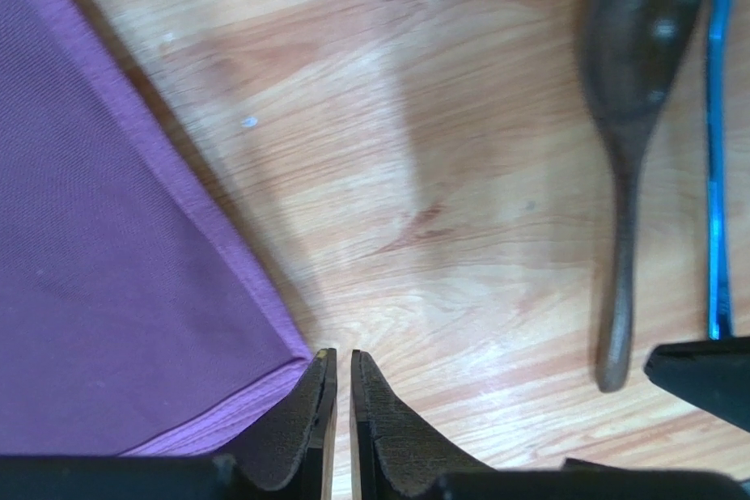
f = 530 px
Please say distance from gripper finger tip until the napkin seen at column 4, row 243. approximately 104 mm
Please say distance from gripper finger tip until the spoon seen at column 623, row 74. approximately 108 mm
